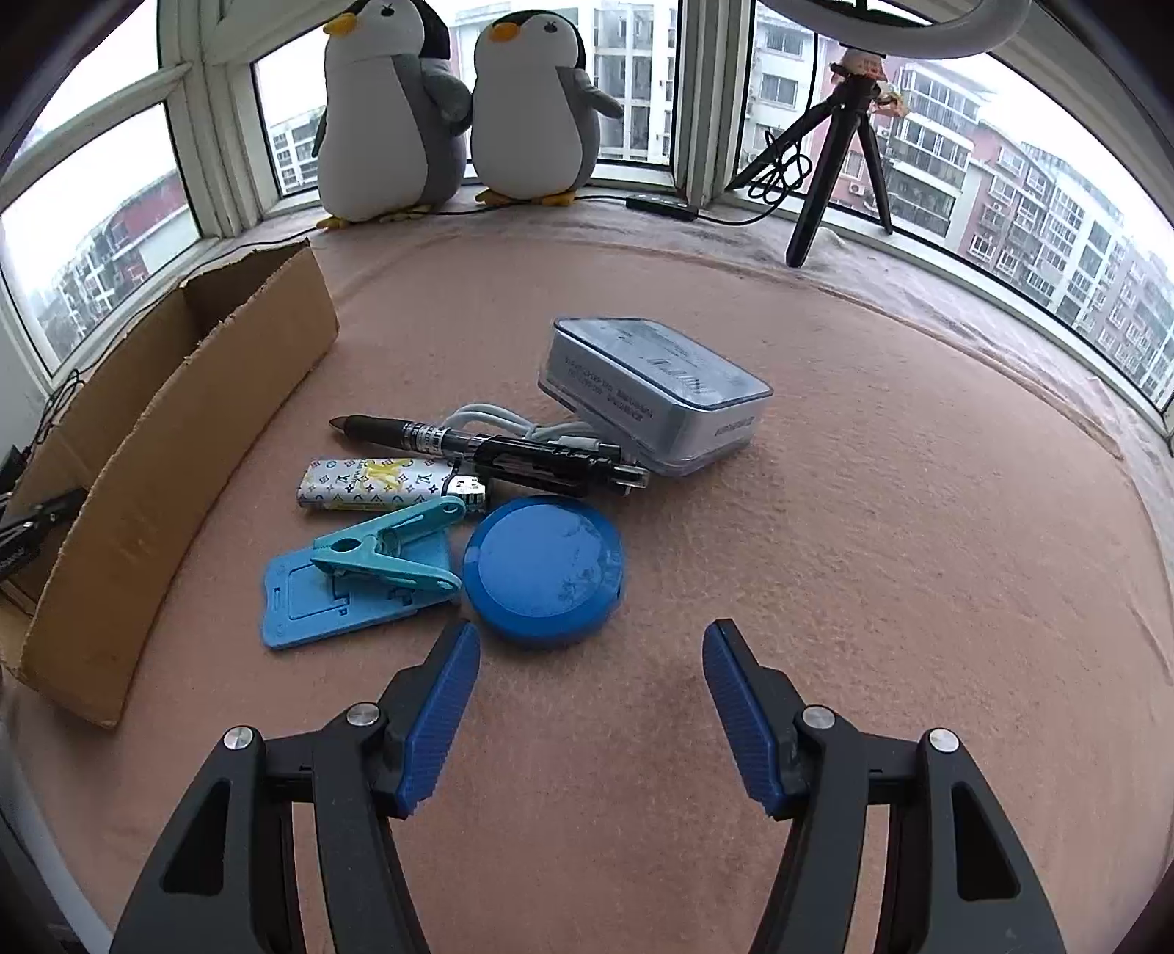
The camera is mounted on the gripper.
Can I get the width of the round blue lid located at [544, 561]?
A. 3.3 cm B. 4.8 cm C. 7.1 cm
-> B
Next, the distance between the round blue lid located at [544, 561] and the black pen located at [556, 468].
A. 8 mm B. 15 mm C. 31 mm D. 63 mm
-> C
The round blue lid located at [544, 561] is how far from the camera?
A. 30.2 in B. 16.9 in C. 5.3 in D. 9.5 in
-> C
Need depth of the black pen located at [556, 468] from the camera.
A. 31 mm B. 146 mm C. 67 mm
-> B
